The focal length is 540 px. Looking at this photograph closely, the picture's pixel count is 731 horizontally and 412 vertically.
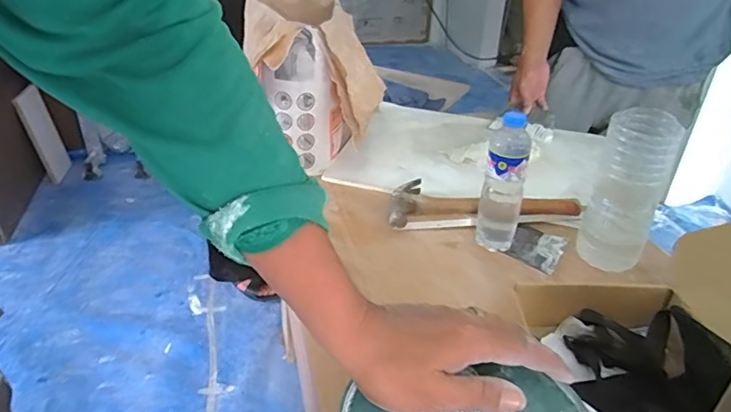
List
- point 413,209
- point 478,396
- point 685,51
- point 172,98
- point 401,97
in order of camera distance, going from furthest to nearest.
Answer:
point 401,97, point 685,51, point 413,209, point 478,396, point 172,98

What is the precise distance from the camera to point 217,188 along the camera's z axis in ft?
1.114

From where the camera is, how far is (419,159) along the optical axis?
1094 mm

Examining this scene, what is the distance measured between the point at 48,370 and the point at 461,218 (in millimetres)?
1187

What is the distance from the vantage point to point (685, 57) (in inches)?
43.24

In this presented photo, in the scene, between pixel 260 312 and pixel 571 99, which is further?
pixel 260 312

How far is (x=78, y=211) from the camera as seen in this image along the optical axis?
6.700 ft

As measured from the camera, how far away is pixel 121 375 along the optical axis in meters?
1.377

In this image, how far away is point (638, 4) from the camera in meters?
1.063

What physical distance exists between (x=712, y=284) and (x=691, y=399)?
17.0cm

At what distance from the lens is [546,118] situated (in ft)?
4.047

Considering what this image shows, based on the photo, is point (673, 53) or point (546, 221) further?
point (673, 53)

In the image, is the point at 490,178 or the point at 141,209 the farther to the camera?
the point at 141,209

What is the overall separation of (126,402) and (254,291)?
18.17 inches

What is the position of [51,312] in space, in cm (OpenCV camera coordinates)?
(-92.6, 31.5, 158.0)

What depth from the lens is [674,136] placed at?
0.715m

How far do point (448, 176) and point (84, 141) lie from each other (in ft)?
5.910

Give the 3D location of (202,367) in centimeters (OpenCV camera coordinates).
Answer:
(-42.8, 42.6, 141.3)

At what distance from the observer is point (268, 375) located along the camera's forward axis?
4.554 feet

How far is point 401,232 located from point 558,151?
480 millimetres

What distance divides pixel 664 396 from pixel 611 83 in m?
0.779

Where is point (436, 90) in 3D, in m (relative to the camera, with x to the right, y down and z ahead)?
(0.229, -0.373, 1.732)

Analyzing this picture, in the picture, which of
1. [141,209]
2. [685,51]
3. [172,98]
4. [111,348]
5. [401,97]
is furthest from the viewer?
[141,209]
